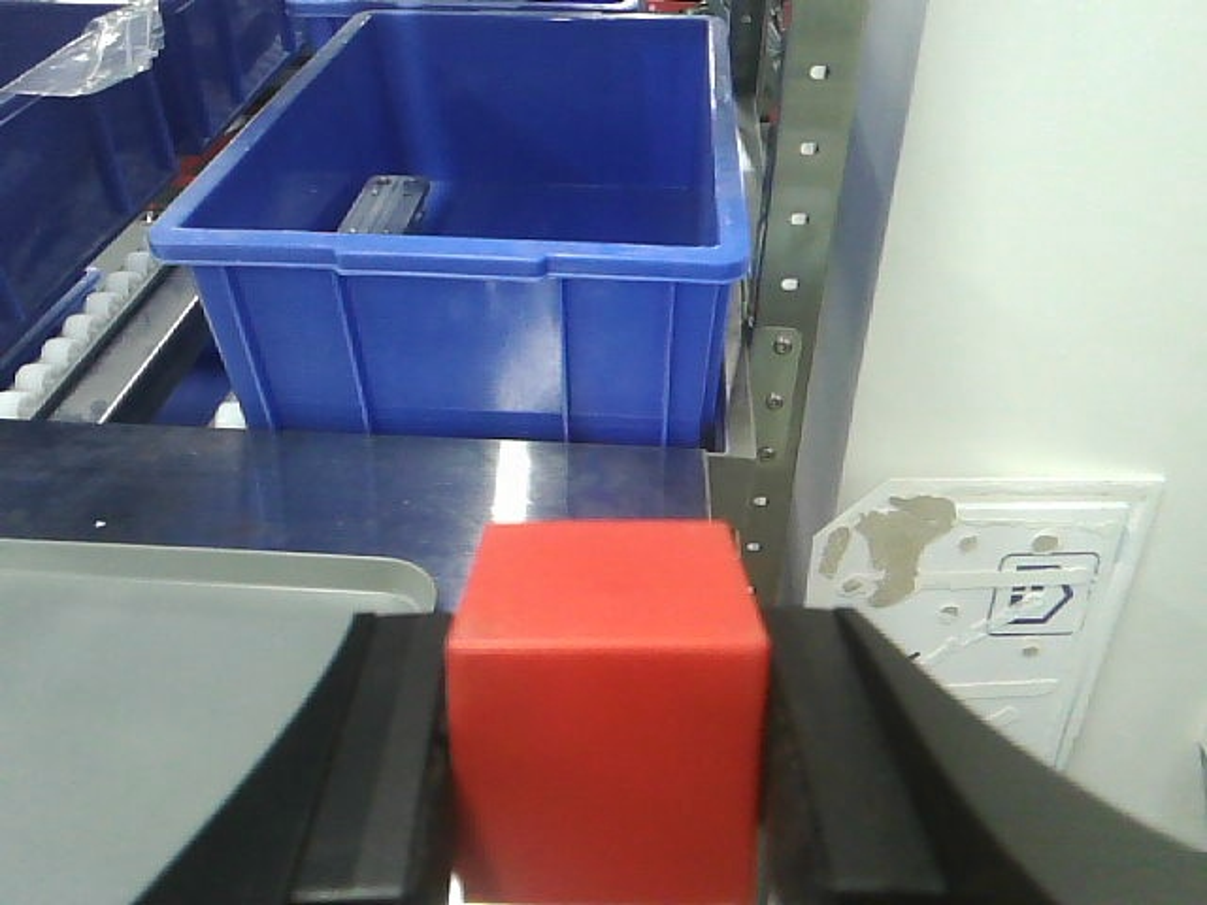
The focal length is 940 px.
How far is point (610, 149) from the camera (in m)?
0.937
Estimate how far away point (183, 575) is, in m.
0.480
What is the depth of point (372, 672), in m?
0.098
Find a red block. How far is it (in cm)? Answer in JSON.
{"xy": [608, 700], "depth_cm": 9.4}
